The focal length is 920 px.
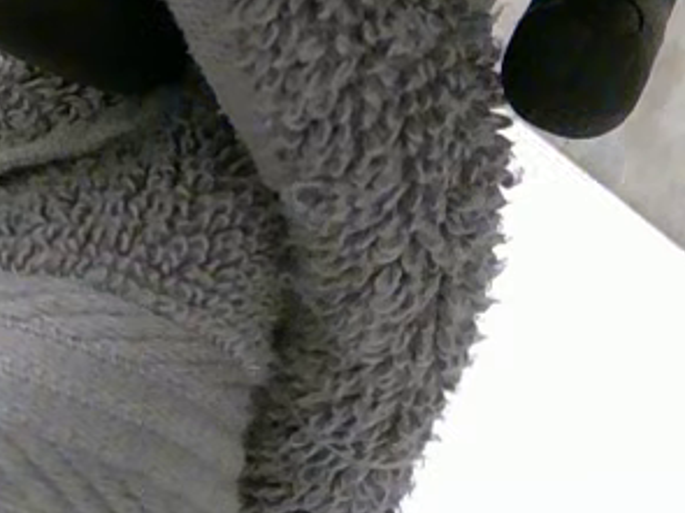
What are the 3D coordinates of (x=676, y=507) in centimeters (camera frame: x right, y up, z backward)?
(17.2, -12.8, -50.5)

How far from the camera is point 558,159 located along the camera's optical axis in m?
0.708

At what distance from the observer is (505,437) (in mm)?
502

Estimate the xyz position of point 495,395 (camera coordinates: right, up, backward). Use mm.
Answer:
(83, -74, -520)

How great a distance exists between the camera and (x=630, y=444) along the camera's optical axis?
525 mm

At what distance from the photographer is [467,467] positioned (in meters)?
0.483

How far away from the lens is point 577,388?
0.543 metres

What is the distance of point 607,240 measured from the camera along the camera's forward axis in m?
0.652

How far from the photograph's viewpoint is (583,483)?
0.498m

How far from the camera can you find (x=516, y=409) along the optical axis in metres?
0.517

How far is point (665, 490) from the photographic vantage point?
510 millimetres
